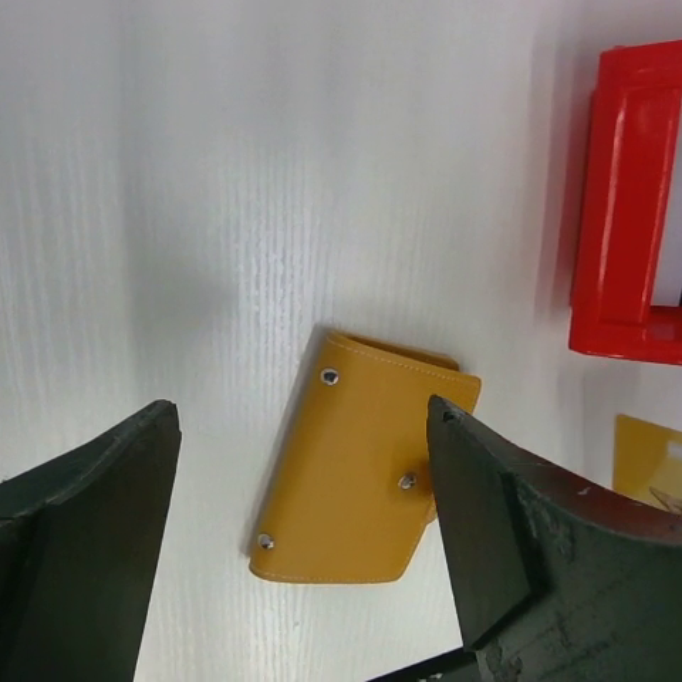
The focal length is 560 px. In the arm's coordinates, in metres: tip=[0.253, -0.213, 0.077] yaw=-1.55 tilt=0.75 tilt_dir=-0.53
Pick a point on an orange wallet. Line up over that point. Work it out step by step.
Orange wallet: at (348, 510)
Where the gripper would land: (228, 356)
Error right in the picture ≈ 0.046 m
Error up in the picture ≈ -0.071 m
Picture right, in the arm's axes = (cos(yaw), sin(yaw)) = (cos(-1.55), sin(-1.55)) = (0.021, -1.000)
Picture up, in the arm's axes = (-sin(yaw), cos(yaw)) = (1.000, 0.021)
Move = error right · picture right + error up · picture up = 0.046 · (0.021, -1.000) + (-0.071) · (1.000, 0.021) = (-0.070, -0.047) m
Goal = tip + move = (0.253, -0.213) + (-0.070, -0.047) = (0.183, -0.260) m
Length of the move = √((-0.070)² + (-0.047)²) = 0.084 m
Lined up before the move (within 0.02 m)? 0.084 ≥ 0.02, so no
